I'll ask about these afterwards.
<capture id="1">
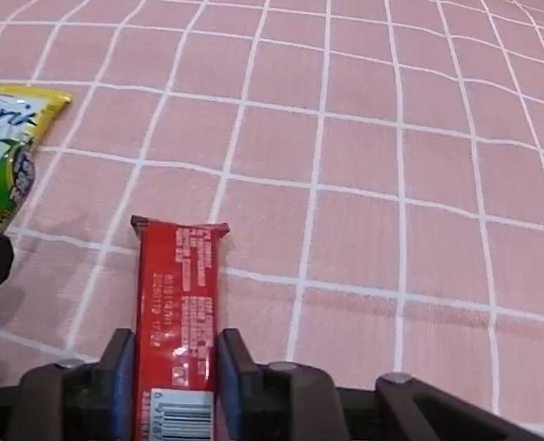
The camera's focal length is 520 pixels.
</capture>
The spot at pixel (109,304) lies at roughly 7.1 in from the camera.
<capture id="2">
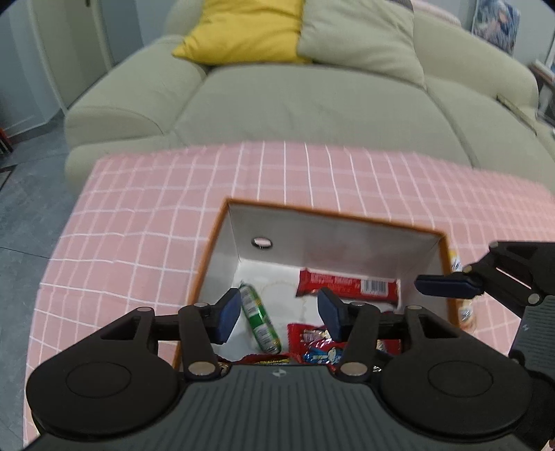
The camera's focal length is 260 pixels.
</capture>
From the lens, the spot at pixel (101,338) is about 2.5 in away.
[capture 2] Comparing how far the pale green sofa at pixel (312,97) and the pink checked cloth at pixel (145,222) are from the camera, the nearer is the pink checked cloth.
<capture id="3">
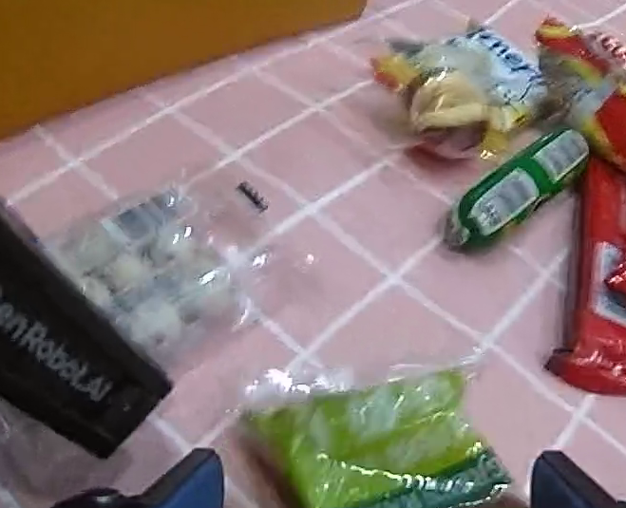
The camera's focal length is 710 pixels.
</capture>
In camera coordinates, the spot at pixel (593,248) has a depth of 9.4 in.
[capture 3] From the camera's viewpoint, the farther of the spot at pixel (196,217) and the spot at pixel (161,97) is the spot at pixel (161,97).
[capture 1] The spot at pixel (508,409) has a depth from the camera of 6.6 in.
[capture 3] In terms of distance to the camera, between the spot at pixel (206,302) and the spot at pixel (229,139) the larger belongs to the spot at pixel (229,139).
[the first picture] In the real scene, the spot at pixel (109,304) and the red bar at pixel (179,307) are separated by 2.1 in, point to point.
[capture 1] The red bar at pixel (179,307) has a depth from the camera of 5.6 in.
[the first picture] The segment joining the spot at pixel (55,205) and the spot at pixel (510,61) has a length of 10.7 in.
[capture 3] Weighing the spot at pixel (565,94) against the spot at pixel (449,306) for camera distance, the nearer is the spot at pixel (449,306).
